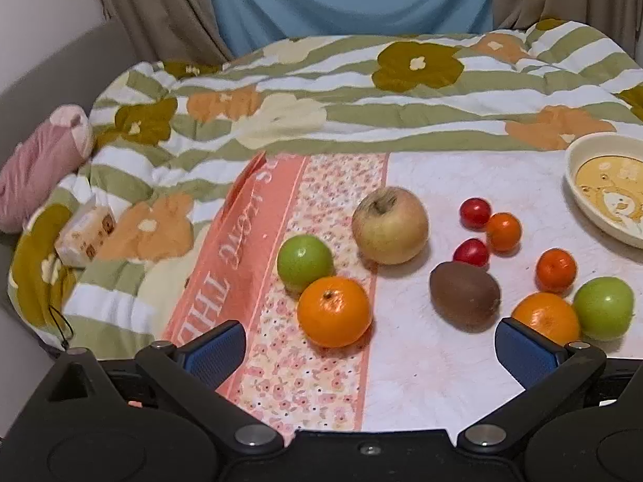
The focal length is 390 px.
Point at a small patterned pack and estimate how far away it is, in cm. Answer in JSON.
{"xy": [85, 235], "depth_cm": 65.4}
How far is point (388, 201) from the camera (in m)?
0.353
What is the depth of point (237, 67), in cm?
130.1
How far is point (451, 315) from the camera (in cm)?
31.5
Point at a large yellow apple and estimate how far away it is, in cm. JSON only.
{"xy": [389, 226], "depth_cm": 33.6}
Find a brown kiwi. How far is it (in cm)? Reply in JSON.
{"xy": [464, 295], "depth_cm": 30.4}
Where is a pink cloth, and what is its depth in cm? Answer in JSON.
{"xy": [430, 374], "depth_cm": 29.4}
